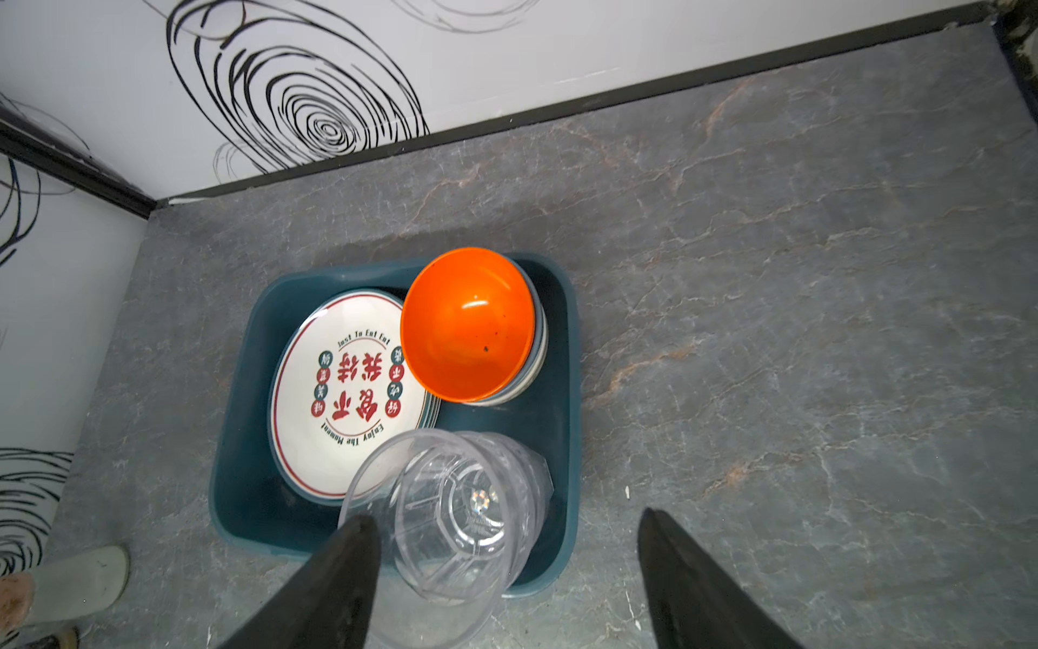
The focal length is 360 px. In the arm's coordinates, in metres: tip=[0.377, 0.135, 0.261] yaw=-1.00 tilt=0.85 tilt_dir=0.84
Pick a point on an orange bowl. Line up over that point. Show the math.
Orange bowl: pixel (466, 331)
Where the gripper would land: (576, 484)
Error right in the image ~ -0.086 m
Error up in the image ~ 0.114 m
Image right, in the arm's axes = (cos(yaw), sin(yaw)) = (cos(-1.00), sin(-1.00)) = (0.540, -0.841)
Image up, in the arm's axes = (-sin(yaw), cos(yaw)) = (0.841, 0.540)
Move = error right * image right + error up * image up = -0.086 * (0.540, -0.841) + 0.114 * (0.841, 0.540) = (0.049, 0.134) m
Goal = tip + move = (0.377, 0.135) + (0.049, 0.134) = (0.426, 0.269) m
Length of the move = sqrt(0.049**2 + 0.134**2) = 0.143 m
Already lined up (within 0.02 m)? 0.143 >= 0.02, so no
